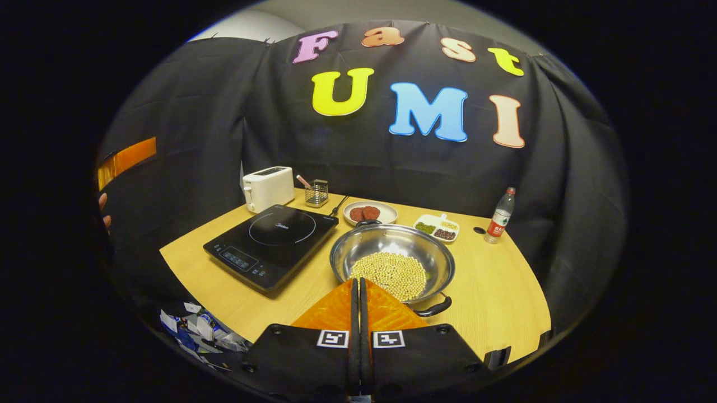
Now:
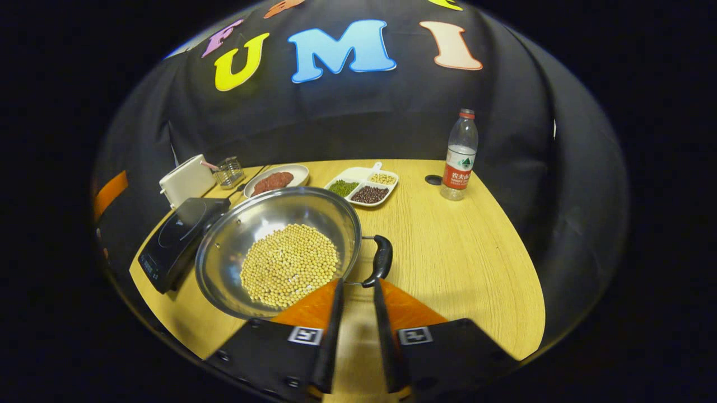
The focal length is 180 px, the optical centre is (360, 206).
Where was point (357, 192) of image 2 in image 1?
[436, 232]
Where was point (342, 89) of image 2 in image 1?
[424, 149]
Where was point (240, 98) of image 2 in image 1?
[336, 127]
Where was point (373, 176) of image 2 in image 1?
[443, 223]
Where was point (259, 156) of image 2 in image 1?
[340, 185]
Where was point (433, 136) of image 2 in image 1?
[479, 200]
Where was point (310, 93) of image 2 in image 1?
[399, 145]
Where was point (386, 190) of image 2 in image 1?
[454, 233]
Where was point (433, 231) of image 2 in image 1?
[483, 260]
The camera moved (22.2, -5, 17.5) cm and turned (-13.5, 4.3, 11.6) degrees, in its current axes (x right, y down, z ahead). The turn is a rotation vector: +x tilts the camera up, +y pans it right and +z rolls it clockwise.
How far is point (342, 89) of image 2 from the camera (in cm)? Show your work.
In image 1: (424, 149)
Lens distortion: too large to triangulate
Estimated depth: about 47.6 cm
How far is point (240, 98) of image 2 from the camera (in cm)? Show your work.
In image 1: (336, 127)
Lens distortion: too large to triangulate
Estimated depth: about 49.0 cm
